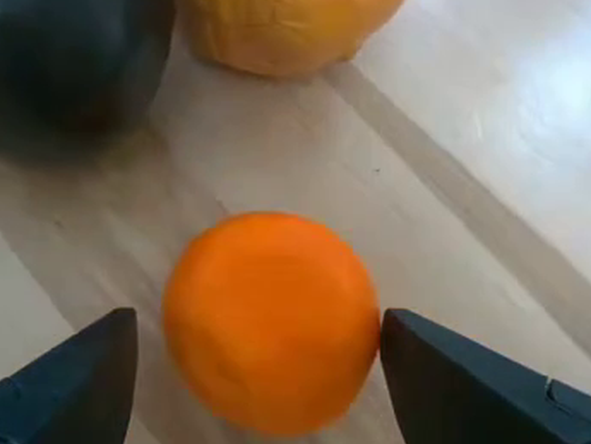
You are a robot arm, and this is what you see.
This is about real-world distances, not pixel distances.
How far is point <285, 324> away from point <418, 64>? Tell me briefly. Roughly 88 millimetres in a straight line.
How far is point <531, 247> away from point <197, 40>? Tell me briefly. Roughly 95 millimetres in a straight line.
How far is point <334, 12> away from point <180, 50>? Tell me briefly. Roughly 49 millimetres in a straight line.
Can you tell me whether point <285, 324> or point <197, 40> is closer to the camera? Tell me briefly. Point <285, 324>.
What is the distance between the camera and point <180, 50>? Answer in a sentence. I'd say 143 millimetres.
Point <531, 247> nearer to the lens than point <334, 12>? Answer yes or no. No
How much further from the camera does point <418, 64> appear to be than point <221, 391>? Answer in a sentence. My estimate is 54 millimetres.
